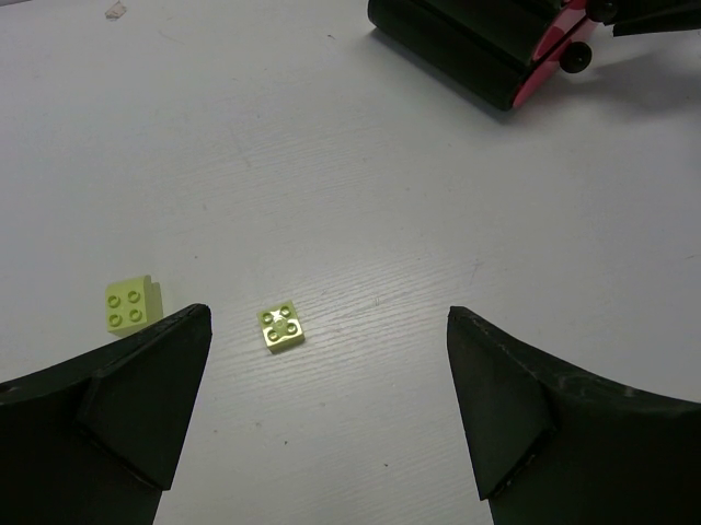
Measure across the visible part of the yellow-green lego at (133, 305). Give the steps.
Actual size ~ 4.5 cm
Endpoints: (106, 311), (161, 300)
Size in the image = sqrt((161 - 106)**2 + (311 - 300)**2) = 56 px
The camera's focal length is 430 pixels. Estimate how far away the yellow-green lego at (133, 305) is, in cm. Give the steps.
Depth = focal length * actual size / size in the image = 430 * 4.5 / 56 = 34.6 cm
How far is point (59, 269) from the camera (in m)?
0.397
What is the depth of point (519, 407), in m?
0.087
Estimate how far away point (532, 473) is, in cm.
8.3
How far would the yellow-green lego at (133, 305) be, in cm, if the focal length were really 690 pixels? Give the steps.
Depth = focal length * actual size / size in the image = 690 * 4.5 / 56 = 55.4 cm
